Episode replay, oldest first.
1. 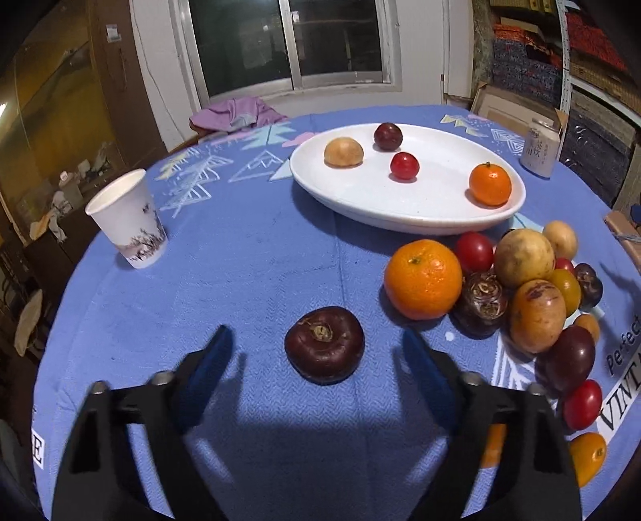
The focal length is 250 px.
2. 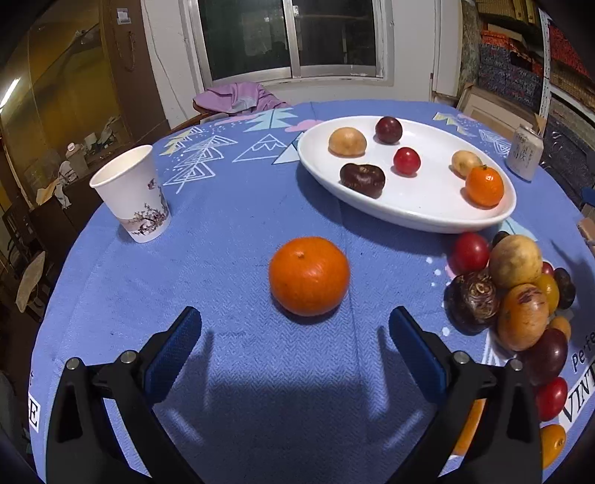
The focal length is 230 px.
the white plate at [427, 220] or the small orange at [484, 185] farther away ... small orange
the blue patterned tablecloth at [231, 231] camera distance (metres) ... 0.199
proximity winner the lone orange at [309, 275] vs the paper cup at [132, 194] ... lone orange
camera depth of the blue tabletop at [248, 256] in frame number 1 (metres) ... 0.199
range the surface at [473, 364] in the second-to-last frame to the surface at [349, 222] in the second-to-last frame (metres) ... 0.150
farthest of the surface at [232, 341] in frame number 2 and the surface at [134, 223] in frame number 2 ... surface at [134, 223] in frame number 2
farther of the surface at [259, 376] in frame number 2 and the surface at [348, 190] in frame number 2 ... surface at [348, 190] in frame number 2
